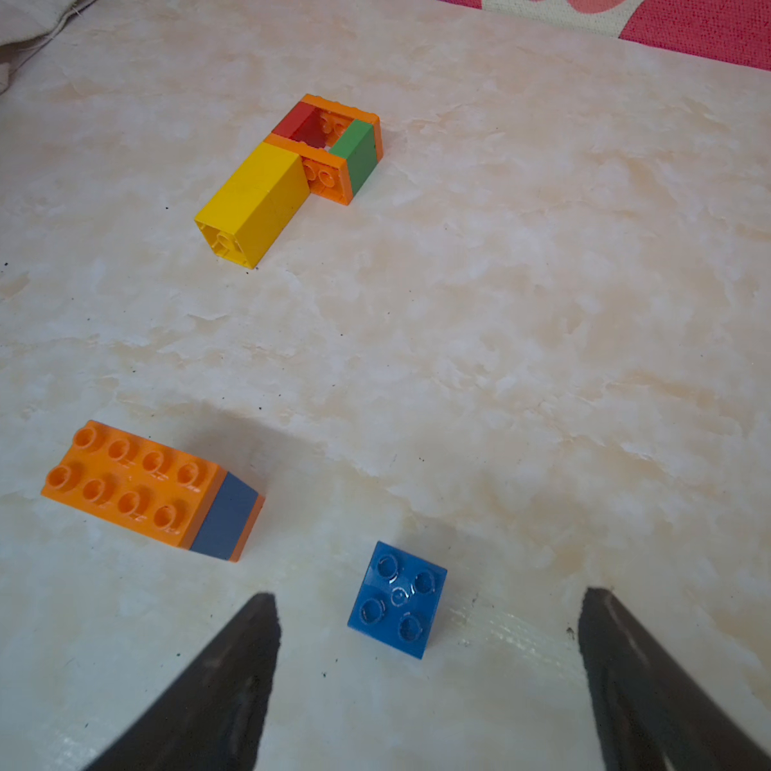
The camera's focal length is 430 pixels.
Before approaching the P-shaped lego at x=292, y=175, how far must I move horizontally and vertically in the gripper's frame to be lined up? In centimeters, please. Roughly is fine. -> left 10 centimeters, up 7 centimeters
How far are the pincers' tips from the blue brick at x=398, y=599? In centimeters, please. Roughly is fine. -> 8 centimeters
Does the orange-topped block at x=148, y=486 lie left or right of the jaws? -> left
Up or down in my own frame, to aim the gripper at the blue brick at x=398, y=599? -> down
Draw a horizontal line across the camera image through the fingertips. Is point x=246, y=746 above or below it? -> below
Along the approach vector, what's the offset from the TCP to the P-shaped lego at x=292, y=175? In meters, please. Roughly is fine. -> 0.27 meters
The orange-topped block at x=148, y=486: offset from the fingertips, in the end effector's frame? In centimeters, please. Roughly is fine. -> left 11 centimeters, down 3 centimeters, forward 7 centimeters
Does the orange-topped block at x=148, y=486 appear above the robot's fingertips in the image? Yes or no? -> yes
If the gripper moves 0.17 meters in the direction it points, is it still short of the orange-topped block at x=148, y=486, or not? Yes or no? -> no
